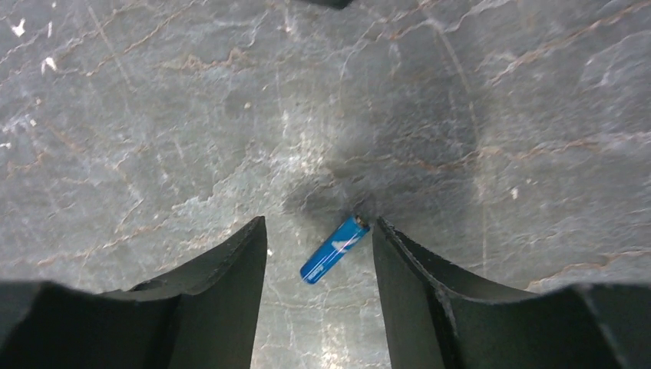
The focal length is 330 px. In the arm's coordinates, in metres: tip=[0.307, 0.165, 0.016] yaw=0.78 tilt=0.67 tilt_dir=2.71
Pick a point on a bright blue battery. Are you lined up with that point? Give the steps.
Bright blue battery: pixel (353, 230)
Spot straight below the gripper: (326, 215)
Offset right in the image ≈ 0.015 m
Offset up in the image ≈ -0.003 m
Image right, in the arm's axes = (cos(yaw), sin(yaw)) = (cos(0.78), sin(0.78)) = (0.711, 0.703)
Image up, in the arm's axes = (-sin(yaw), cos(yaw)) = (-0.703, 0.711)
Move = offset right · image right + offset up · image up = 0.015 · (0.711, 0.703) + (-0.003) · (-0.703, 0.711) = (0.013, 0.008) m
New position = tip + move = (0.307, 0.165) + (0.013, 0.008) = (0.320, 0.173) m
Length of the move = √(0.013² + 0.008²) = 0.015 m
Lined up (within 0.02 m)? 0.015 < 0.02, so yes
